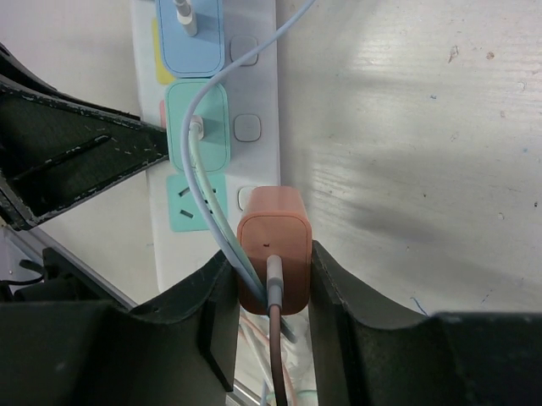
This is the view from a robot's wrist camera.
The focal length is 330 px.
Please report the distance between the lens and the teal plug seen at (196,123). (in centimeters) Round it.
The teal plug seen at (196,123) sits about 15 cm away.

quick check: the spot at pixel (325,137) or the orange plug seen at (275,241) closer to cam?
Looks like the orange plug seen at (275,241).

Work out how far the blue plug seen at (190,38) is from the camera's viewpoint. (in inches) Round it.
Around 6 in.

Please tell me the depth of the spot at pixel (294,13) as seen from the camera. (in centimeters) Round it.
20 cm from the camera.

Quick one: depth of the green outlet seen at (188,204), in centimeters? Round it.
Its depth is about 19 cm.

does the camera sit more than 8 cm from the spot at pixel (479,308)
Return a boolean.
true

